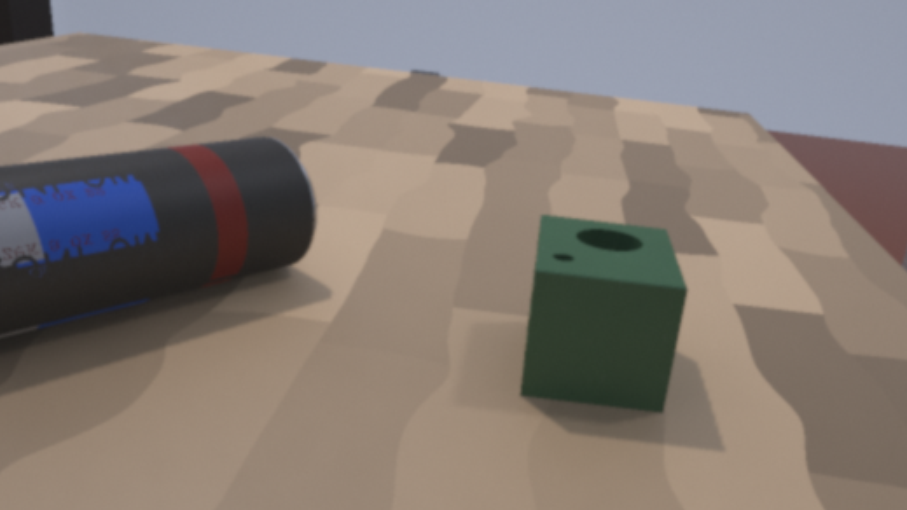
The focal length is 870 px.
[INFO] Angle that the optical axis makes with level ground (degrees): 20
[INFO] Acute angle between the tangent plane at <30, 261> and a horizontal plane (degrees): 79
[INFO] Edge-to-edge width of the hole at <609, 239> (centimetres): 2.3
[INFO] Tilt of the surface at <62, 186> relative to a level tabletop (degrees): 30
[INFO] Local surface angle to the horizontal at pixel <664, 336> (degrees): 90
